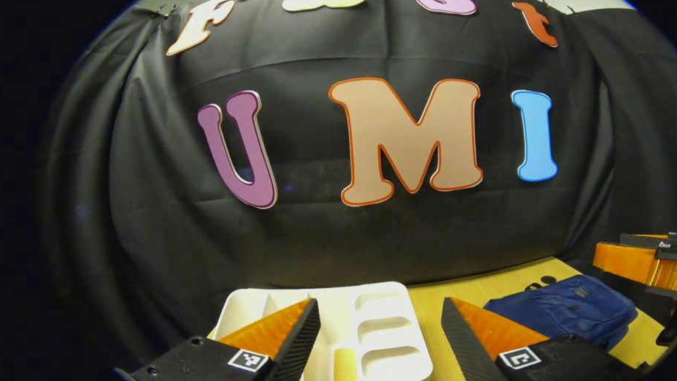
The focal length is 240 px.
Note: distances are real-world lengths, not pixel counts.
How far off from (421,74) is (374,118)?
0.13 metres

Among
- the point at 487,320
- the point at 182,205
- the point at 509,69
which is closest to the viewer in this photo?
the point at 487,320

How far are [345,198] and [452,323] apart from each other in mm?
363

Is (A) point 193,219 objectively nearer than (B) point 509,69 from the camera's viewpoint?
No

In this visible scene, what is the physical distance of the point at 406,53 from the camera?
36.2cm

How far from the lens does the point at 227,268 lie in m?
0.53

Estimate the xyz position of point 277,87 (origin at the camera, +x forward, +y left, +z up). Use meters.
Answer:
(0.402, 0.124, 0.221)

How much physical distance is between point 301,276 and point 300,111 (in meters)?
0.41

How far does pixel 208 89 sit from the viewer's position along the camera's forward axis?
41.6 centimetres

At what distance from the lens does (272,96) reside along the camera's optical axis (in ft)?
1.34

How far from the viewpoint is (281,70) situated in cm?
39.3

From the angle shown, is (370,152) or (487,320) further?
(370,152)

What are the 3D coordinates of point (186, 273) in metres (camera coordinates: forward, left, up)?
(0.489, 0.413, -0.231)

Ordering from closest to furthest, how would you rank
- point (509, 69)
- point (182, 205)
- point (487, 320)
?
point (487, 320) → point (509, 69) → point (182, 205)

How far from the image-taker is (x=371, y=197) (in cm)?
44.7

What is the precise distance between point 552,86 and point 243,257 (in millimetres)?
888

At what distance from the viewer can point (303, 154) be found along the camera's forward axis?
0.45 m

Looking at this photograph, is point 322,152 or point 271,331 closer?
point 271,331

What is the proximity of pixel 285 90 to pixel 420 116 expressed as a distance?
256 millimetres

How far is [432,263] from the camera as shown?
0.48 metres

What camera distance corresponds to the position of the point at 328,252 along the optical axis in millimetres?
504

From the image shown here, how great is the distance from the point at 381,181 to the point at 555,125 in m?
0.44

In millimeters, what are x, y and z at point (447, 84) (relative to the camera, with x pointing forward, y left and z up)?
(363, -192, 229)
